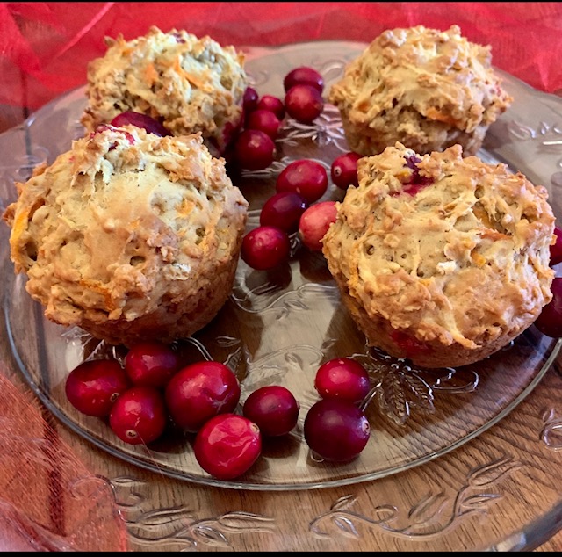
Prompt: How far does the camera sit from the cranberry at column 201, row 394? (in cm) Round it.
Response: 27 centimeters

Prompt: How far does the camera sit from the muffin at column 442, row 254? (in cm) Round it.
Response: 26 centimeters

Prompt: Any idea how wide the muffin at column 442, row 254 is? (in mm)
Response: 68 millimeters

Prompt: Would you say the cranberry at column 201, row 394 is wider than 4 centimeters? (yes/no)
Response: no

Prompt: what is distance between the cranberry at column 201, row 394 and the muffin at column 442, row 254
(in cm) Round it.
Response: 8 centimeters

